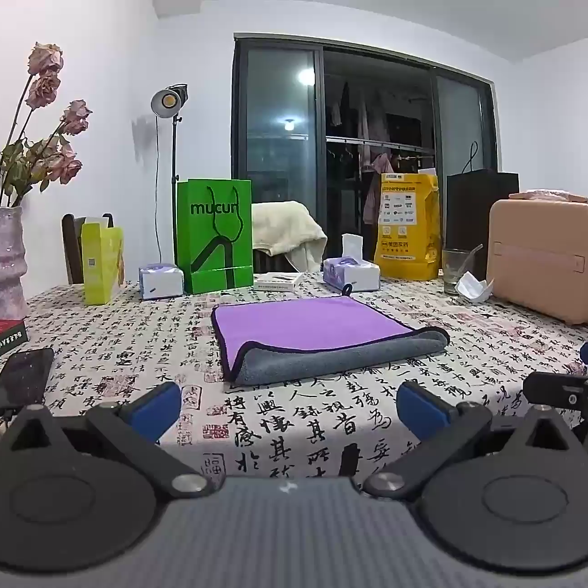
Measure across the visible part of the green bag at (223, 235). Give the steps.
Physical span: about 18.5 cm
Endpoints: (177, 236), (252, 235)
Span in the image = sqrt((252 - 177)^2 + (236 - 235)^2) = 75 px
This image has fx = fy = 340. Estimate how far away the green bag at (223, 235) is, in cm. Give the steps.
Distance = focal length * physical span / span in the image = 340 * 18.5 / 75 = 83.9 cm
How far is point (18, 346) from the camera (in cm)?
41.6
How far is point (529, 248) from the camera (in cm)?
56.1
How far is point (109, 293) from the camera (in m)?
0.700
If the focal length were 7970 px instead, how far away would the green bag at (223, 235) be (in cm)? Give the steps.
Distance = focal length * physical span / span in the image = 7970 * 18.5 / 75 = 1965.9 cm
